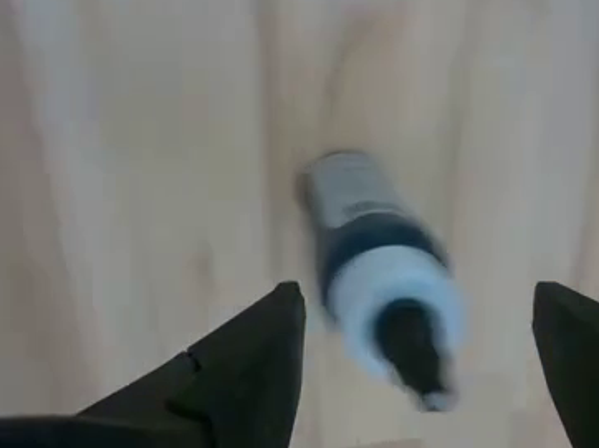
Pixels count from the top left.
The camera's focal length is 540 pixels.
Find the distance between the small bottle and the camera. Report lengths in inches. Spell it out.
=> Four inches
